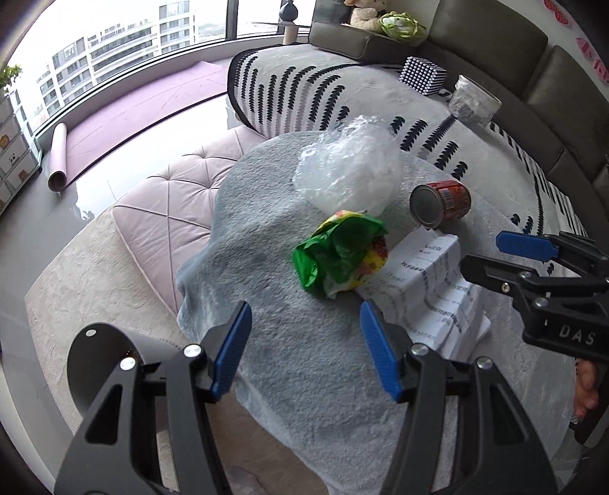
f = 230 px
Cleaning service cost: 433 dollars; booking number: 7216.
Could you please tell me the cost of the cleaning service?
433 dollars
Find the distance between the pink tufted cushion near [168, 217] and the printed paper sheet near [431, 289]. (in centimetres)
approximately 67.5 centimetres
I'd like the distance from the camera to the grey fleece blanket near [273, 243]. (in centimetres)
approximately 25.4 centimetres
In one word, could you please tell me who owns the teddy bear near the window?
Unknown
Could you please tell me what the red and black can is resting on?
The grey fleece cloth.
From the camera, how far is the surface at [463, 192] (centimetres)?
approximately 28.2 centimetres
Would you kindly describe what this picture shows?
Black gripper arms with blue tips reach over a grey cloth holding a can, crumpled packaging and paper, in a bright room with a sofa and large windows.
